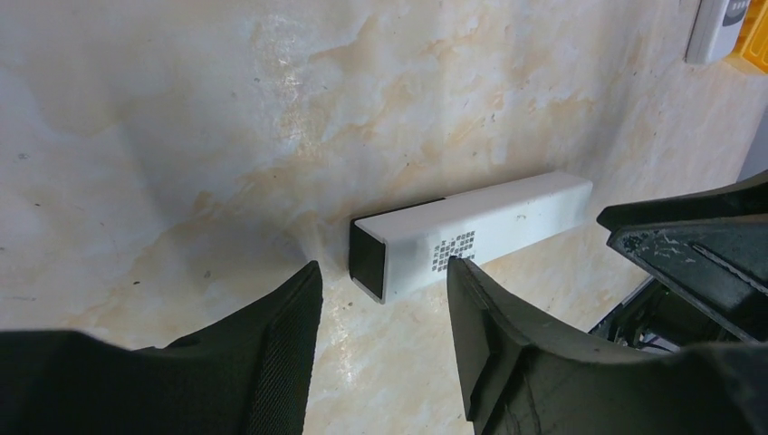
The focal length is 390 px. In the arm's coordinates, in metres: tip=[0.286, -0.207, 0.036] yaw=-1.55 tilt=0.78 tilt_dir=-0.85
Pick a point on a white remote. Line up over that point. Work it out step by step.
White remote: pixel (726, 24)
Spot straight below the gripper: (390, 268)
Offset right in the image ≈ 0.312 m
Offset up in the image ≈ 0.097 m
Image right, in the arm's axes = (cos(yaw), sin(yaw)) = (cos(-1.55), sin(-1.55)) = (0.021, -1.000)
Image up, in the arm's axes = (-sin(yaw), cos(yaw)) = (1.000, 0.021)
Move = offset right × image right + offset up × image up = 0.312 × (0.021, -1.000) + 0.097 × (1.000, 0.021) = (0.104, -0.310) m
Goal = tip + move = (0.286, -0.207) + (0.104, -0.310) = (0.390, -0.517) m
Distance to move = √(0.104² + (-0.310)²) = 0.327 m
Lined up already (within 0.02 m)? 0.327 ≥ 0.02, so no
